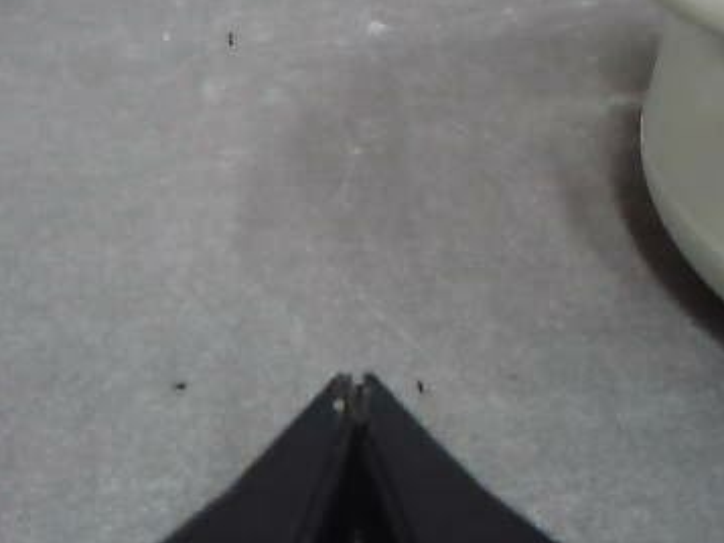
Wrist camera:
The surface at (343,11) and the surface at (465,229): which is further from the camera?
surface at (343,11)
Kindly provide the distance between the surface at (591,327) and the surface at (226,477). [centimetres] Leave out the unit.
12.7
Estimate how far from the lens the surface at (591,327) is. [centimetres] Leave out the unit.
30.1
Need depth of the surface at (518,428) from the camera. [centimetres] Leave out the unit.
26.8
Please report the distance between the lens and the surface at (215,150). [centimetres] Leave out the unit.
38.4
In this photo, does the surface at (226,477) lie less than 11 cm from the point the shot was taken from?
no
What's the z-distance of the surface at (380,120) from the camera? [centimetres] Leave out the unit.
40.5
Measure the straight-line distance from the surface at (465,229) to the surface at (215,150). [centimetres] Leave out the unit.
11.4
